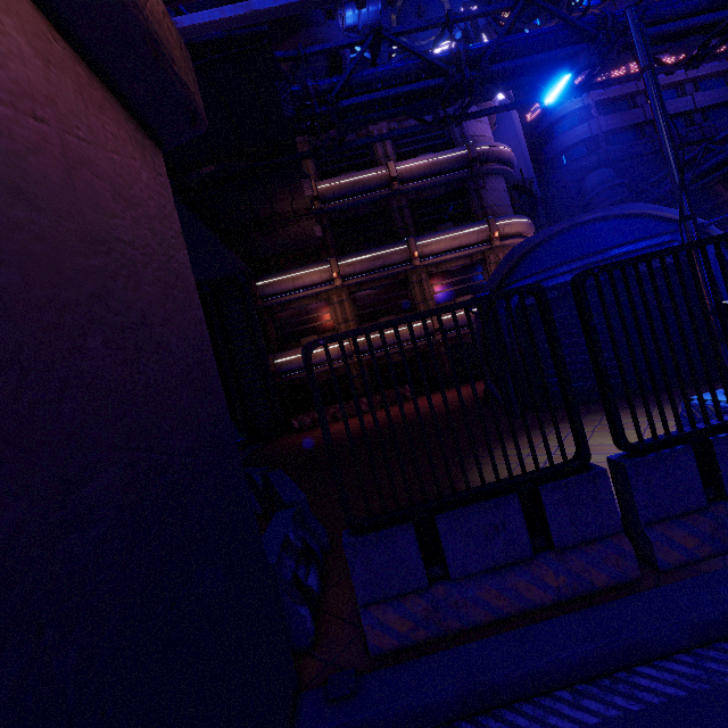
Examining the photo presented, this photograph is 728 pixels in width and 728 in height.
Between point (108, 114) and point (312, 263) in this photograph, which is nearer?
point (108, 114)

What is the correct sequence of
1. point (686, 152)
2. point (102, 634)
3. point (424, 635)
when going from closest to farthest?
1. point (102, 634)
2. point (424, 635)
3. point (686, 152)

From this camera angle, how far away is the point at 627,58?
1305cm

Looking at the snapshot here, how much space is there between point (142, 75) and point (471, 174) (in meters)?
23.5

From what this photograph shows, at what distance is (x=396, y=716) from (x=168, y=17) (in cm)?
567

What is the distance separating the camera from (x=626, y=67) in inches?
1341

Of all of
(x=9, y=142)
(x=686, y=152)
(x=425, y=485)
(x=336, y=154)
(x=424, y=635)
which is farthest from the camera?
(x=686, y=152)

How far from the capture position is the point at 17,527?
110cm

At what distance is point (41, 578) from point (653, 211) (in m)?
12.9

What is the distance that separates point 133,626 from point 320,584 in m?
3.41

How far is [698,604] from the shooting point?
2.80m

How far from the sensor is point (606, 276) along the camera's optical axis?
9.43m

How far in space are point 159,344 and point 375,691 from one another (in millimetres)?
3007

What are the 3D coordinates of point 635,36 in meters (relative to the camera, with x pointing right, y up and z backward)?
(3.24, 3.91, -4.35)

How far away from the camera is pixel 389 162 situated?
71.3 ft

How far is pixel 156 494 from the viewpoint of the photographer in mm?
1810

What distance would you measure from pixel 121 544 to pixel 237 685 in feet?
4.20

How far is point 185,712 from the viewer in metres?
1.61

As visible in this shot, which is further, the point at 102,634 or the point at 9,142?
the point at 9,142

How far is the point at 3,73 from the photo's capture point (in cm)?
153

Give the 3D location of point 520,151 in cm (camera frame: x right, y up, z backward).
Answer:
(1352, 1833, -3145)

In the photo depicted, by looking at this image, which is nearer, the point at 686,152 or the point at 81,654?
the point at 81,654

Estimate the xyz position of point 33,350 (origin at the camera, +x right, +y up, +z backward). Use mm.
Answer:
(-1197, 47, -1318)
